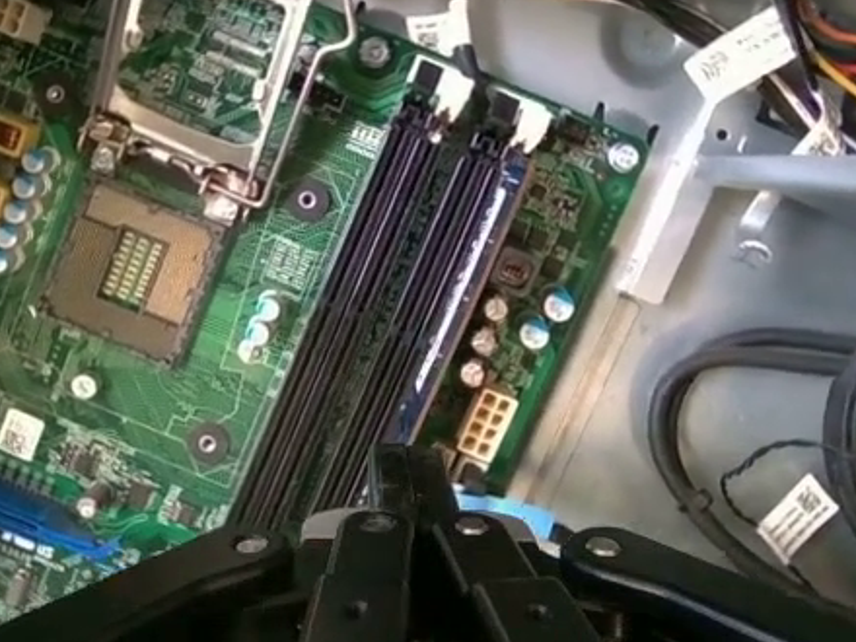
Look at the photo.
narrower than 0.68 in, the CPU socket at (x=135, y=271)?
no
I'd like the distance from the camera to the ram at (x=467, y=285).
0.184 m
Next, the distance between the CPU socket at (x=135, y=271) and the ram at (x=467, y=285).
0.093 m
